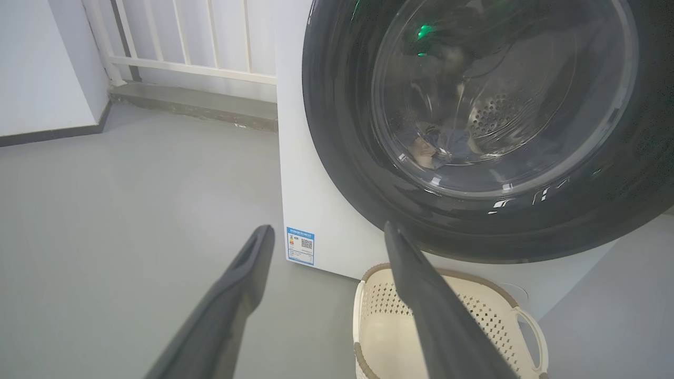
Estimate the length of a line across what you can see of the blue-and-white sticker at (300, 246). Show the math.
Actual size: about 6.8 cm
Edge pixels: (287, 246), (314, 246)
Size in the image = 314 - 287 = 27 px
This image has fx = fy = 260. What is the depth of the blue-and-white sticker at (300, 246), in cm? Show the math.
Distance = focal length * actual size / size in the image = 260 * 6.8 / 27 = 65.5 cm
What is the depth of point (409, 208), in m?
0.444
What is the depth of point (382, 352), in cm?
51.9
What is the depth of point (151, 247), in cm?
69.6
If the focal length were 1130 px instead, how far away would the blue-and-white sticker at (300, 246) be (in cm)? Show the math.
Distance = focal length * actual size / size in the image = 1130 * 6.8 / 27 = 284.6 cm
